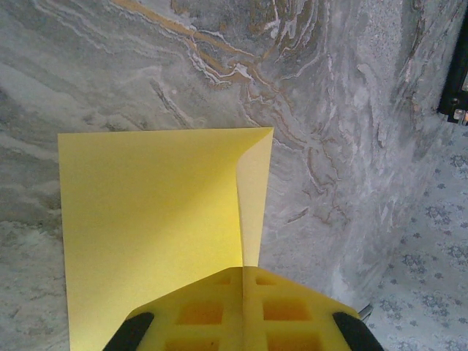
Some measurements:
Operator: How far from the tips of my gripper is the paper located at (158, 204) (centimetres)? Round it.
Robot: 4cm
